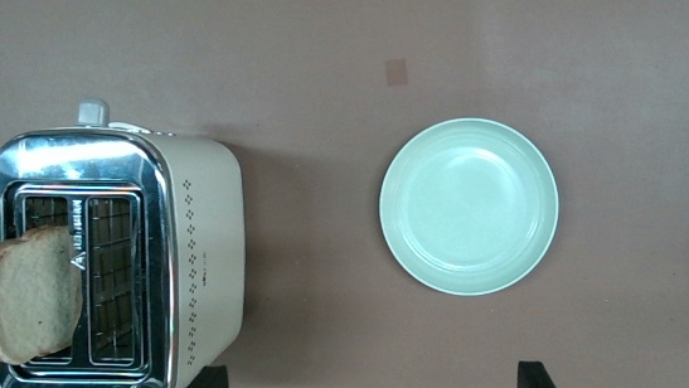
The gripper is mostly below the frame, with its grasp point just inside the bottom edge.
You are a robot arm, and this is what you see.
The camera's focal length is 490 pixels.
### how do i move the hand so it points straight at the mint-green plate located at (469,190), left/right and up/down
right by 8.0 cm; up by 2.7 cm

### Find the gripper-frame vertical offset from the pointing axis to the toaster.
up by 3.4 cm

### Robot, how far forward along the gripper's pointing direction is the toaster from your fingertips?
approx. 22.9 cm

